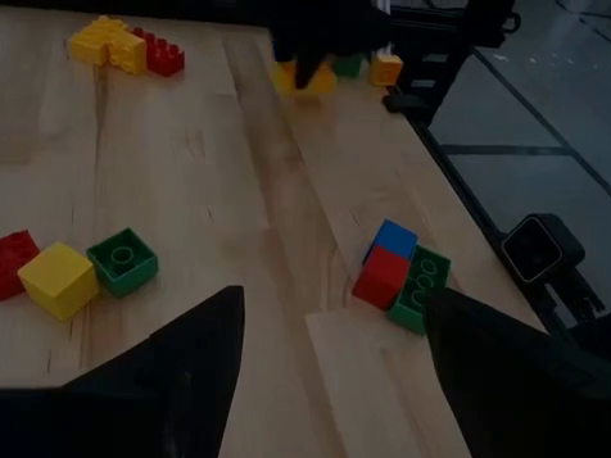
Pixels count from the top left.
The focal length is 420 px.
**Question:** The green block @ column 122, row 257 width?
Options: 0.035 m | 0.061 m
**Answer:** 0.035 m

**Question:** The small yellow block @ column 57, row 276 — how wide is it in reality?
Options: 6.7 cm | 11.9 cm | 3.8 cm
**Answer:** 3.8 cm

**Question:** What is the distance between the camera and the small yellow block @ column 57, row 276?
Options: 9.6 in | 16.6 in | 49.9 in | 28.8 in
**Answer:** 9.6 in

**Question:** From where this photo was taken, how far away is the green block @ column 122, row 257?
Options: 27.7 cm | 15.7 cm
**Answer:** 27.7 cm

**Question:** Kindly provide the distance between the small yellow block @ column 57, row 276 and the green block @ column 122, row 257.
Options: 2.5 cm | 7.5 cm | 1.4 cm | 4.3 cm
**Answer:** 4.3 cm

